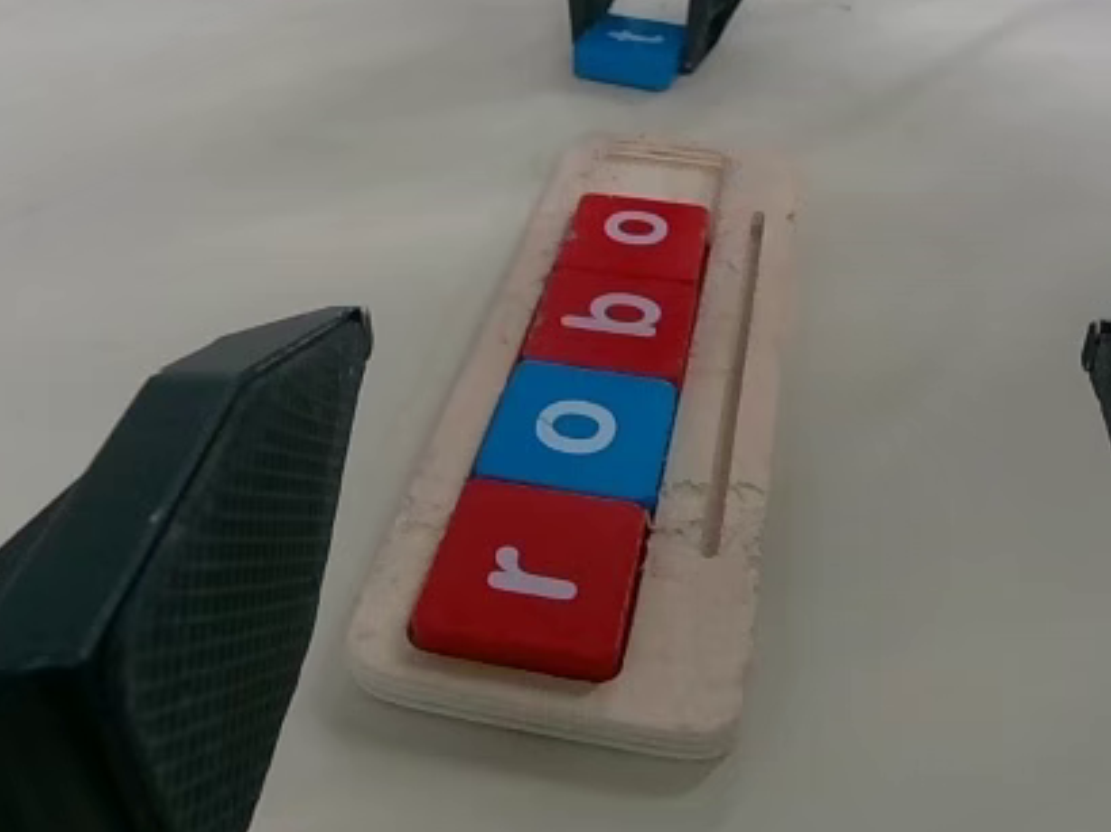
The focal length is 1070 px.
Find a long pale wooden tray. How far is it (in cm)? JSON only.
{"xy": [670, 705], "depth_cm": 16.3}
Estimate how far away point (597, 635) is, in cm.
16.4
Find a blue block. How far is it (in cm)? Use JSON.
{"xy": [575, 429], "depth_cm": 20.1}
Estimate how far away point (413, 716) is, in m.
0.162
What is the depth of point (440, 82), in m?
0.342
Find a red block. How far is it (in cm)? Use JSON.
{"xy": [532, 578], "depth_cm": 17.3}
